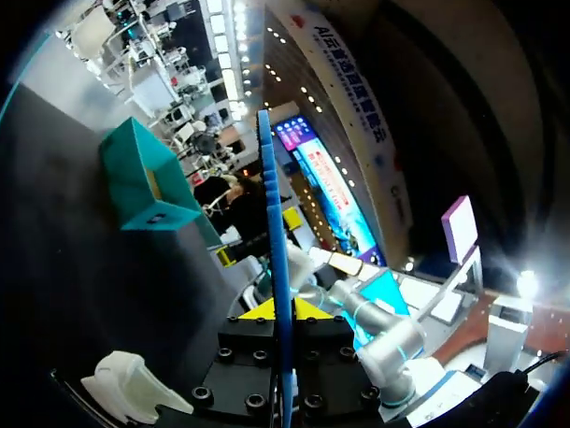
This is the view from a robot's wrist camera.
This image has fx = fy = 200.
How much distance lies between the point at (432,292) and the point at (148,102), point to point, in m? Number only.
4.178
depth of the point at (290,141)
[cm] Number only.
696.6
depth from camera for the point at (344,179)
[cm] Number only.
680.4
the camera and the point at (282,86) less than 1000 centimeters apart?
yes
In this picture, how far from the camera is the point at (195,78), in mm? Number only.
4158
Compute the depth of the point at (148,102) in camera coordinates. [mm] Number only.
1008
